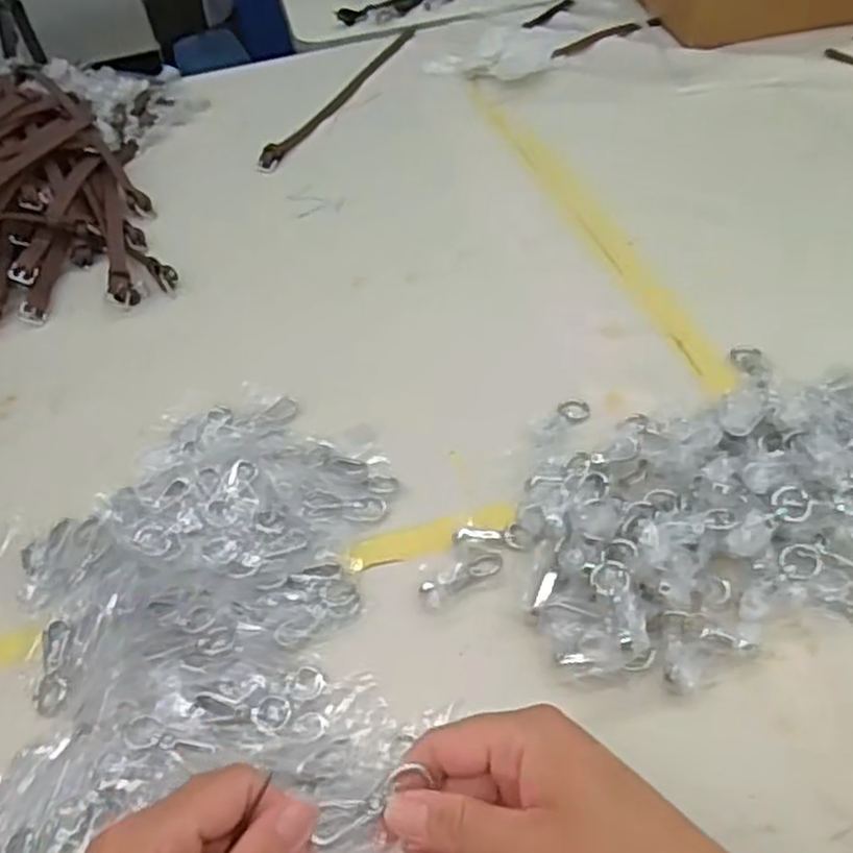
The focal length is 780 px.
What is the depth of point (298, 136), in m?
0.99
